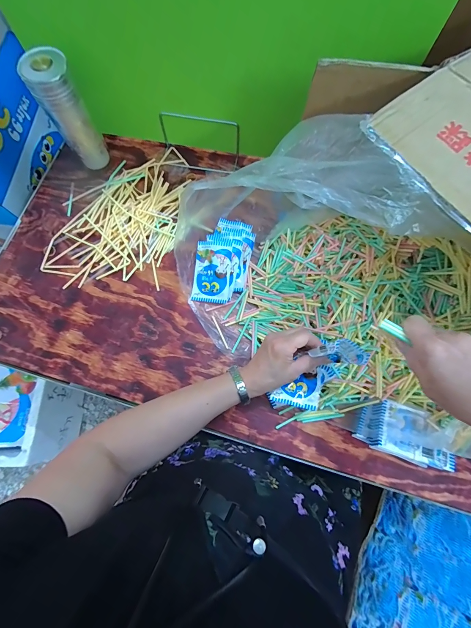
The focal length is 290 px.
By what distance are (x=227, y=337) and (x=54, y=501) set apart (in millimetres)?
305

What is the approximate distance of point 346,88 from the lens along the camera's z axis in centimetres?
33.4

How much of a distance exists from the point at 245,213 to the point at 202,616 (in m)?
0.54

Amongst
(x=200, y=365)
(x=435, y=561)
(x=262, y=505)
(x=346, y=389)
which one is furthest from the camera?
(x=435, y=561)

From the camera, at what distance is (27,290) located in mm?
524

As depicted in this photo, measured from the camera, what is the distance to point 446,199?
0.26 metres

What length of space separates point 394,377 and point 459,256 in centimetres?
20.9

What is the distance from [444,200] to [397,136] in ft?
0.24

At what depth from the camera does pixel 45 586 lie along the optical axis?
0.18 metres

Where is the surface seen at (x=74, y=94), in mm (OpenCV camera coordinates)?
(-244, -333, 447)

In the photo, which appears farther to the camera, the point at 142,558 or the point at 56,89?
the point at 56,89

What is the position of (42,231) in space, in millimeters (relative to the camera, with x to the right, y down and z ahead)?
(-363, -155, 553)

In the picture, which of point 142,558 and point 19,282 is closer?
point 142,558

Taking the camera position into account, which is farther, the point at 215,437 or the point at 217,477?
the point at 215,437

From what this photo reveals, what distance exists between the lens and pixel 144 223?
1.793 ft

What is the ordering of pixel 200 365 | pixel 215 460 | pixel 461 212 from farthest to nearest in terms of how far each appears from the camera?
pixel 200 365, pixel 215 460, pixel 461 212

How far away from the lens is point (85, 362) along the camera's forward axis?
0.49 metres

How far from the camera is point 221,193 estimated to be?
0.55 metres

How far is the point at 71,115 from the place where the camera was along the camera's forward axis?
47.3 cm

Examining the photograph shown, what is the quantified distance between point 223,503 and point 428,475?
32.8cm

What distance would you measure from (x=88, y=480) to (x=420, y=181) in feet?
1.43

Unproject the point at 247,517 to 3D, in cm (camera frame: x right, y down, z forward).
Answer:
(1.4, 22.5, 32.5)

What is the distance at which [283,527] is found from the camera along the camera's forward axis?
32.7cm
